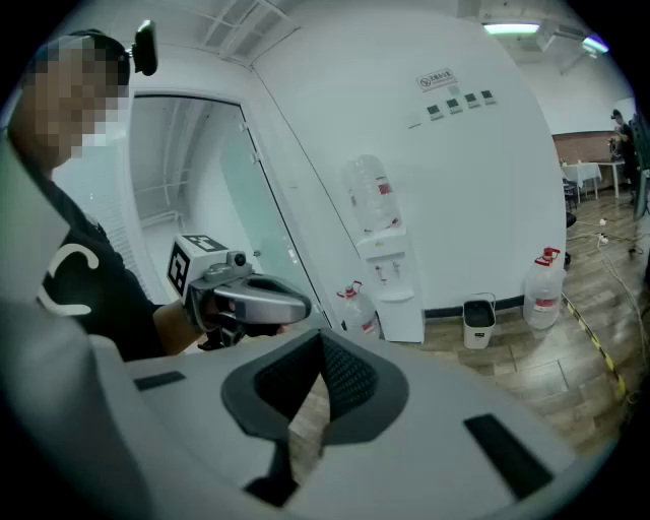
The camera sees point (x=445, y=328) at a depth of 991 millimeters.
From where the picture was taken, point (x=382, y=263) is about 934 millimeters away.
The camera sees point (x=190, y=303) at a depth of 139 millimeters.
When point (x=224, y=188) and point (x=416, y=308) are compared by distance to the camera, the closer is point (x=416, y=308).
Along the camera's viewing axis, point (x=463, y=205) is 769 millimeters out.
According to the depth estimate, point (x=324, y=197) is 1245 millimeters from the camera.
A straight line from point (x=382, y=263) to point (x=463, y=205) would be 679 millimeters long.
